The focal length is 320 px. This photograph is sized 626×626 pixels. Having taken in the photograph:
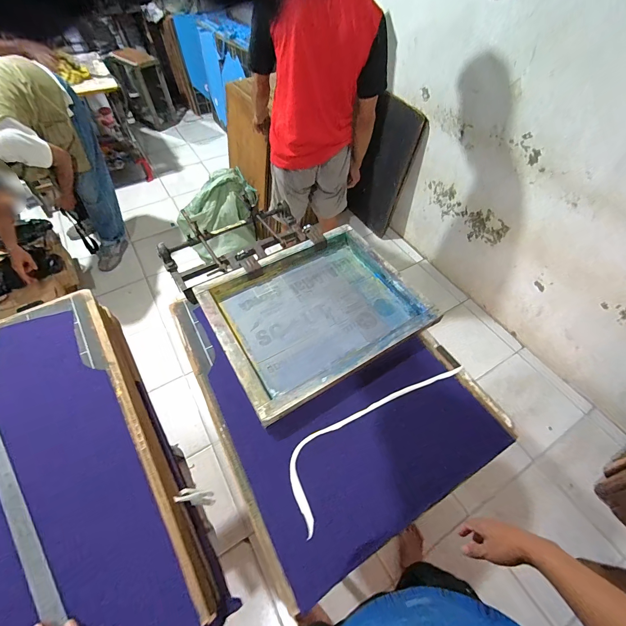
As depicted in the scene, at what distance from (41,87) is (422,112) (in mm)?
1870

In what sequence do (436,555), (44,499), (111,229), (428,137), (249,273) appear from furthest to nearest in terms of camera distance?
(111,229), (428,137), (436,555), (249,273), (44,499)

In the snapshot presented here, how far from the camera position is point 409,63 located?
1712 mm

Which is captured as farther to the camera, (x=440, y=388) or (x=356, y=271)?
(x=356, y=271)

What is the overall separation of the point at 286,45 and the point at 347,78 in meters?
0.235

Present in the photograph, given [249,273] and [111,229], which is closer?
[249,273]

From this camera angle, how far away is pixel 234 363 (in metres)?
0.797

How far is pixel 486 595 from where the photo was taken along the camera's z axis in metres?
1.222

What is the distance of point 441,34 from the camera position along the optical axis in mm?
1487

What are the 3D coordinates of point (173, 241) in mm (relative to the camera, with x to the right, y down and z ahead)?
(-1076, -549, 2440)

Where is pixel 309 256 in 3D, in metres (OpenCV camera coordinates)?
(-0.013, -0.197, 1.114)

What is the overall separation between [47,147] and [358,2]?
1410 millimetres

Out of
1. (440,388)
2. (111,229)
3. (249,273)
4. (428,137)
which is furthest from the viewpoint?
(111,229)

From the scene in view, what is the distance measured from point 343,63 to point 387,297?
0.847 meters

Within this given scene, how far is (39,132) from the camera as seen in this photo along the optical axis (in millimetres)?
1464

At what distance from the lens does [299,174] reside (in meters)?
1.457

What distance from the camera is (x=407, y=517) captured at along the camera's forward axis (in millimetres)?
677

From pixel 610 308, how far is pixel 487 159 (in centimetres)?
89.0

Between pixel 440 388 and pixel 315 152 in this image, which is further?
pixel 315 152

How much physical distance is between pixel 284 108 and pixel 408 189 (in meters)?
1.160

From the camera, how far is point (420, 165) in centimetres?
193.0

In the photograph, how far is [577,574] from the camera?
42.3 centimetres

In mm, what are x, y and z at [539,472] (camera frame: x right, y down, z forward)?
(1034, 730, 1449)
